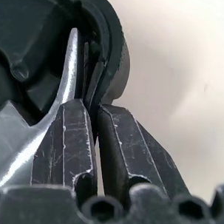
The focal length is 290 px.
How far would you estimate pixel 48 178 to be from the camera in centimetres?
6.5

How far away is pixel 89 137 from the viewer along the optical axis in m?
0.075

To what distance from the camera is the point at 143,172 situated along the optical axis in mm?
68

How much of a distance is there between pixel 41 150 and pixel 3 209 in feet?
0.089

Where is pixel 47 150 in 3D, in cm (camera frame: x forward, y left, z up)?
(7.4, 1.6, -1.0)

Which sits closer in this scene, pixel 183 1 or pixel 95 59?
pixel 95 59

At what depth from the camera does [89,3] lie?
112 mm

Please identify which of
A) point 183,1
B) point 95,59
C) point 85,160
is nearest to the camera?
point 85,160

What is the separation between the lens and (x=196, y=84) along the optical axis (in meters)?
0.156

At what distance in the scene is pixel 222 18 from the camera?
16.7cm

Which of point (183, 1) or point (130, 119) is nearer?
point (130, 119)

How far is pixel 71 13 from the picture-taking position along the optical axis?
0.394 ft

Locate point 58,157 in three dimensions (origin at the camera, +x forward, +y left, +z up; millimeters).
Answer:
(69, 13, -11)

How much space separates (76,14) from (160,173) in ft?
0.256

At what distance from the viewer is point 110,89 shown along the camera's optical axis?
10.9 cm

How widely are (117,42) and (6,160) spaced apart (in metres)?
0.061

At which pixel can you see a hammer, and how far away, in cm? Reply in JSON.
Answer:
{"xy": [3, 149], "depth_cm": 11.1}

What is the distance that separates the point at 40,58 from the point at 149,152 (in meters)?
0.066
